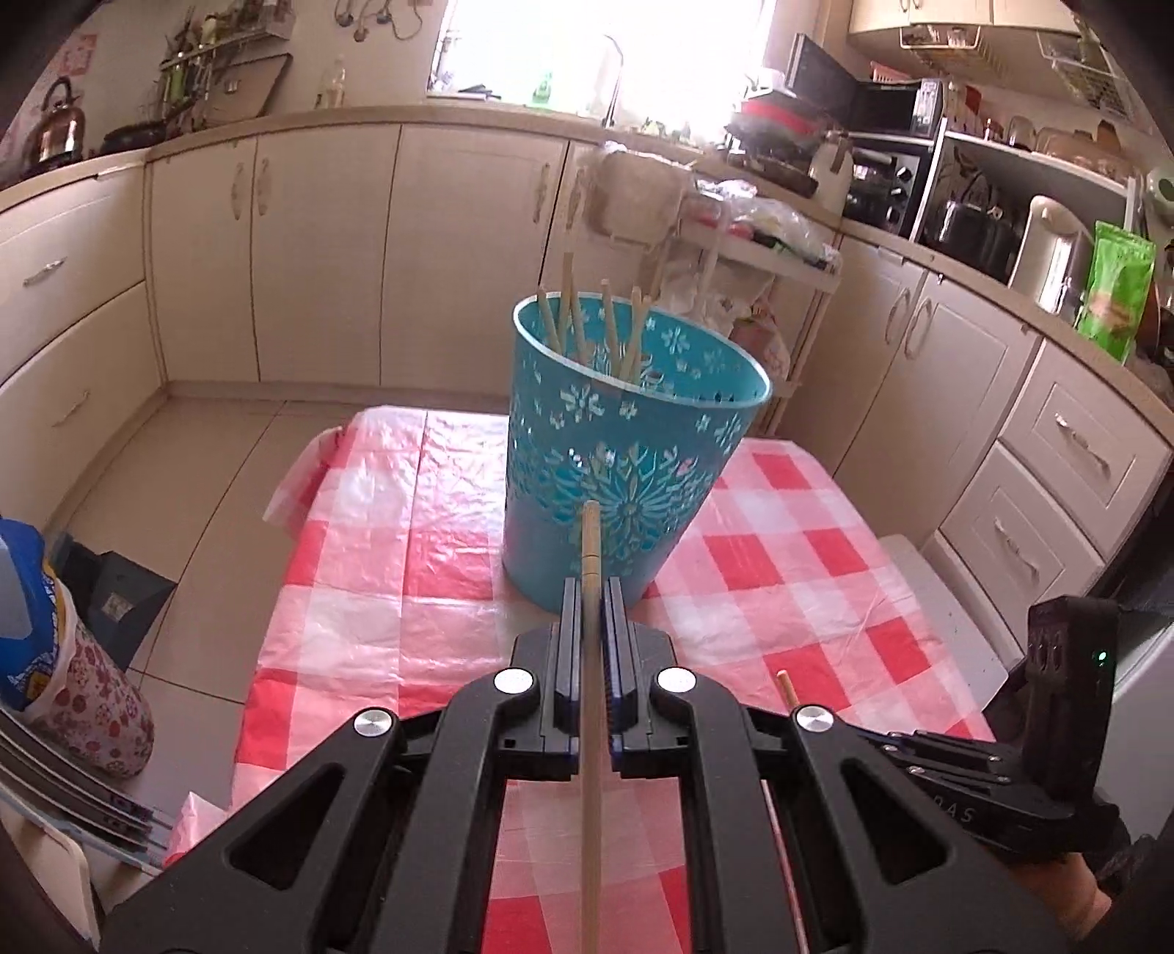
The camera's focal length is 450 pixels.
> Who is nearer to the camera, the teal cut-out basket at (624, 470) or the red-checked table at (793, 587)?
the teal cut-out basket
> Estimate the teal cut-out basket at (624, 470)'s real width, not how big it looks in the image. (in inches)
around 4.2 in
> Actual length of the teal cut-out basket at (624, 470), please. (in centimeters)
around 18.9 cm
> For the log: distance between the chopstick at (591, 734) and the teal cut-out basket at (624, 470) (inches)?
around 4.2 in
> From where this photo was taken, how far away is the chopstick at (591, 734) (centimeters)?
around 10.9 cm
